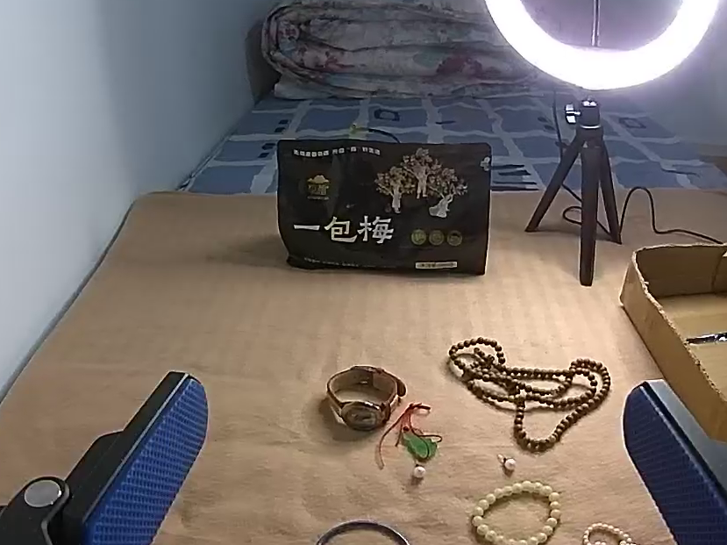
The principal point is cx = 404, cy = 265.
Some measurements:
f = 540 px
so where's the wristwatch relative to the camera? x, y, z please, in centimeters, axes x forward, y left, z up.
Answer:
(44.7, 4.1, -13.6)
